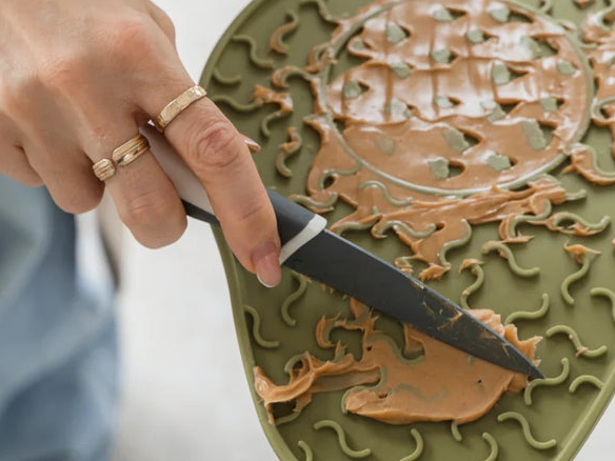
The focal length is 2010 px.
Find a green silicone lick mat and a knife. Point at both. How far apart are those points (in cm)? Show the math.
Green silicone lick mat: at (502, 147), depth: about 82.2 cm
Knife: at (354, 269), depth: about 75.0 cm
Difference across the image: about 7.4 cm
Depth difference = 82.2 - 75.0 = 7.2 cm
Total distance = sqrt(difference across the image^2 + depth difference^2) = sqrt(7.4^2 + 7.2^2) = 10.3 cm
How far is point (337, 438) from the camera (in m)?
0.737
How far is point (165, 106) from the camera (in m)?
0.721
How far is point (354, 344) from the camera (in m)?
0.762
